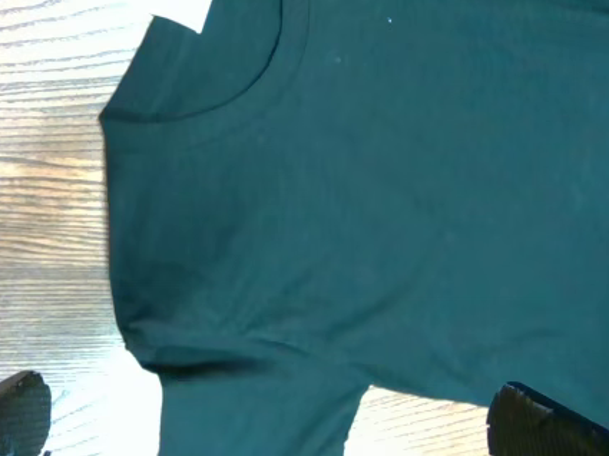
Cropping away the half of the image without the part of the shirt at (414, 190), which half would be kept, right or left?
Right
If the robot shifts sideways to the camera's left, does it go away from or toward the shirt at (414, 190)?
Away from
